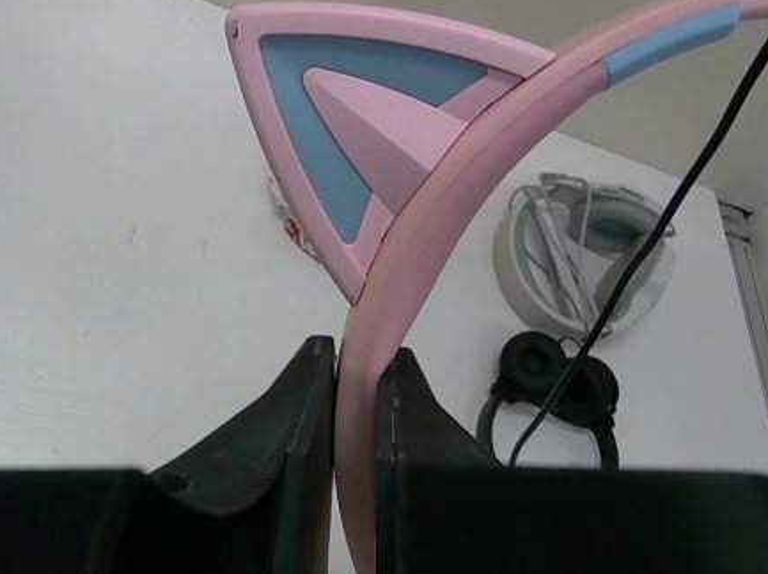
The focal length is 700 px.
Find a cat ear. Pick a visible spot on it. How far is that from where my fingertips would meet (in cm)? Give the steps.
Where the fingertips would meet: at (359, 357), depth ≈ 14.9 cm
Cat ear: at (359, 94), depth ≈ 11.0 cm
Forward = object depth − fingertip depth = 11.0 − 14.9 = -3.9 cm
Right of the fingertips ≈ 0.1 cm
Down from the fingertips ≈ -4.6 cm
Straight-line distance = √(forward² + right² + down²) = √((-3.9)² + 0.1² + (-4.6)²) = 6.0 cm
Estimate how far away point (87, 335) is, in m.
0.570
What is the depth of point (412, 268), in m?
0.115
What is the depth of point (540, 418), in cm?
70.9
